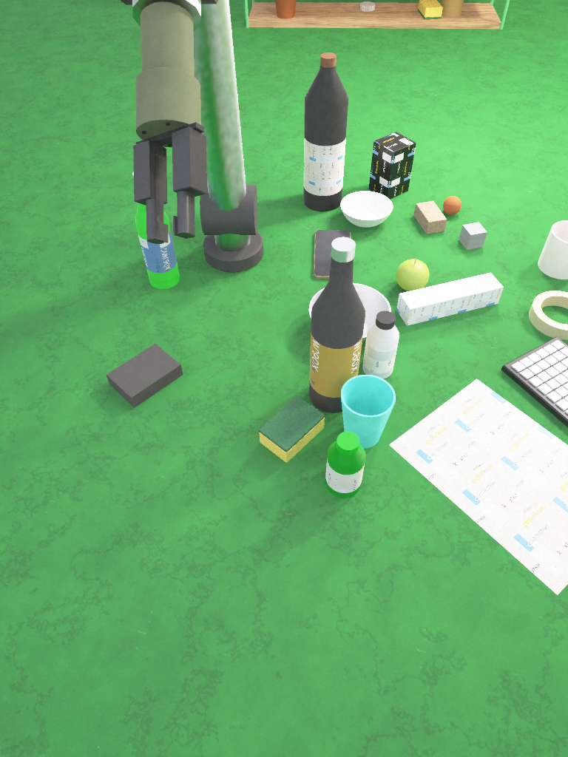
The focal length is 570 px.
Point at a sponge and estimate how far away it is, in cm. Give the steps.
Position in the image: (291, 428)
Edges: (269, 449), (313, 407)
Size in pixels = sqrt((313 - 269)**2 + (449 - 407)**2) = 61 px
Real size ~ 9.5 cm
Depth = focal length * real size / size in pixels = 570 * 9.5 / 61 = 88.8 cm
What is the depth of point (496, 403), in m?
0.930
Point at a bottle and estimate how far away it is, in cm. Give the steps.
Position in the image: (345, 466)
Edges: (327, 463), (363, 466)
Size in pixels = sqrt((363 - 327)**2 + (466 - 463)**2) = 36 px
Real size ~ 4.9 cm
Depth = focal length * real size / size in pixels = 570 * 4.9 / 36 = 77.6 cm
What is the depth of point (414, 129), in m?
1.541
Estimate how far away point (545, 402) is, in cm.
91.5
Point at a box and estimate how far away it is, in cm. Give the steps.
Position in the image: (391, 165)
Edges: (371, 162), (411, 168)
Size in pixels = sqrt((411 - 371)**2 + (168 - 162)**2) = 40 px
Real size ~ 9.0 cm
Depth = focal length * real size / size in pixels = 570 * 9.0 / 40 = 128.2 cm
